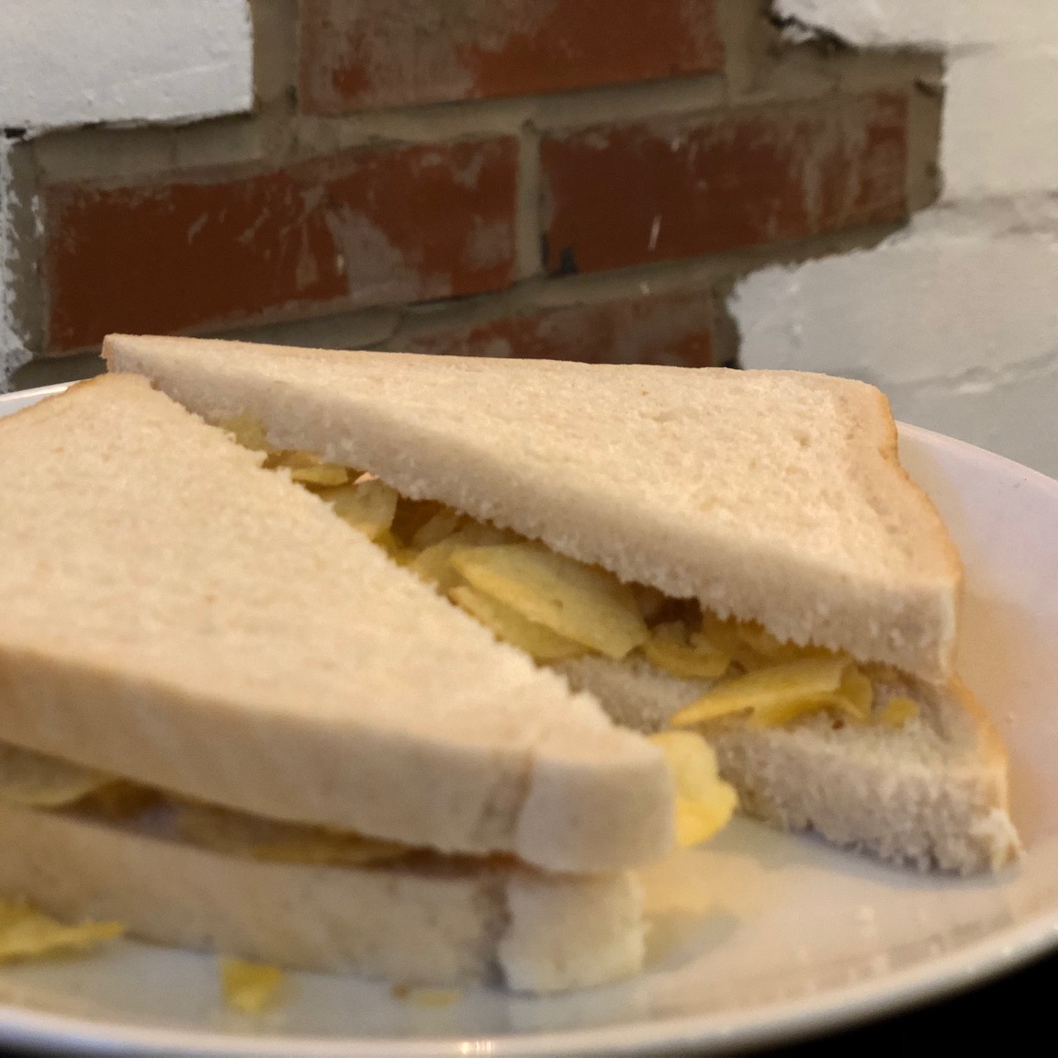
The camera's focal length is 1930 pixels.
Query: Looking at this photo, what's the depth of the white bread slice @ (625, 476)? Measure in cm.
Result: Around 26.8 centimetres
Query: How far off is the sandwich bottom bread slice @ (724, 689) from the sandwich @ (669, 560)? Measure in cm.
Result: Around 1.9 centimetres
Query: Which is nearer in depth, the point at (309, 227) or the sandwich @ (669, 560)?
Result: The sandwich @ (669, 560)
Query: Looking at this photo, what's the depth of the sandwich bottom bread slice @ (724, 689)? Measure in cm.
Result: Around 25.2 centimetres
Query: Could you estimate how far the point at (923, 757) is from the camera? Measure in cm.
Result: Around 24.1 centimetres
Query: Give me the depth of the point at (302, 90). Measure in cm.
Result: Around 35.7 centimetres
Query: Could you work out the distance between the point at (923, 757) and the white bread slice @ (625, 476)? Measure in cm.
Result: Around 5.6 centimetres
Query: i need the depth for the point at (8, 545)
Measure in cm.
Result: Around 24.5 centimetres
